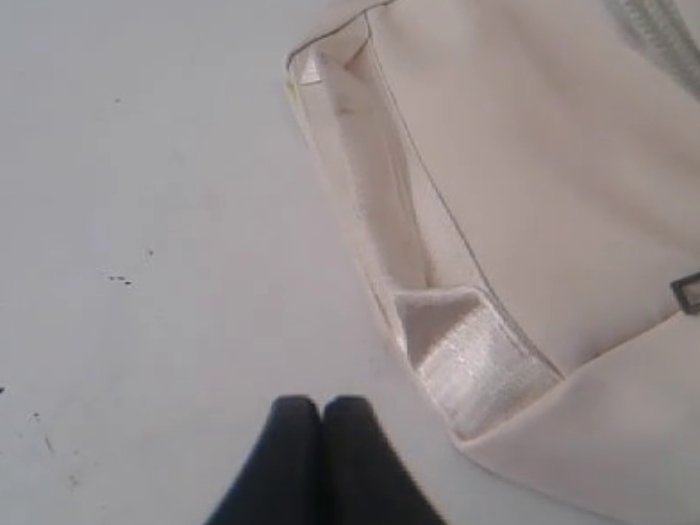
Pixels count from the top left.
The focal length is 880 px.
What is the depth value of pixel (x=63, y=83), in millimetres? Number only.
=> 421
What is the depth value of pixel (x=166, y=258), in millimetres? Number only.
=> 334
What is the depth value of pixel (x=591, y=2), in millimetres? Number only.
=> 182
